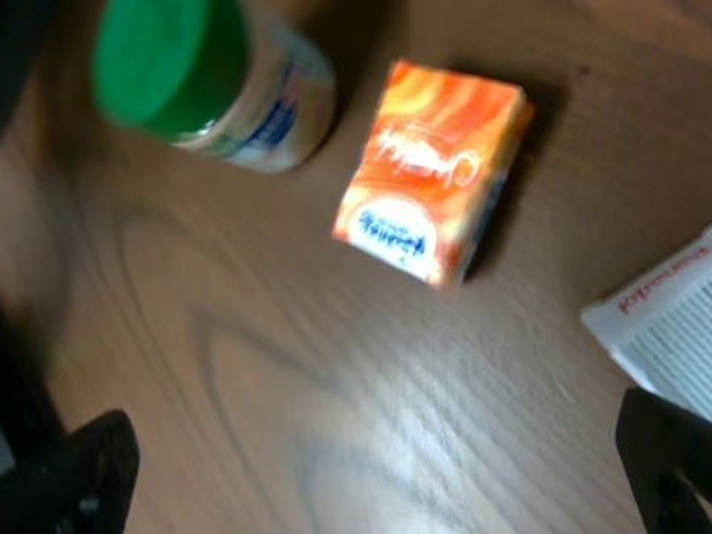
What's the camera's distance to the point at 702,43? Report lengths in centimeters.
About 15.2 centimeters.
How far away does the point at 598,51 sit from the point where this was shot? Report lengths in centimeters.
About 16.8 centimeters.
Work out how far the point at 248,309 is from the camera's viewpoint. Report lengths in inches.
About 10.0 inches.
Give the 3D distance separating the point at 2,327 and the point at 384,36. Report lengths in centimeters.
About 40.2 centimeters.
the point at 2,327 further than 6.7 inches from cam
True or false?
True.
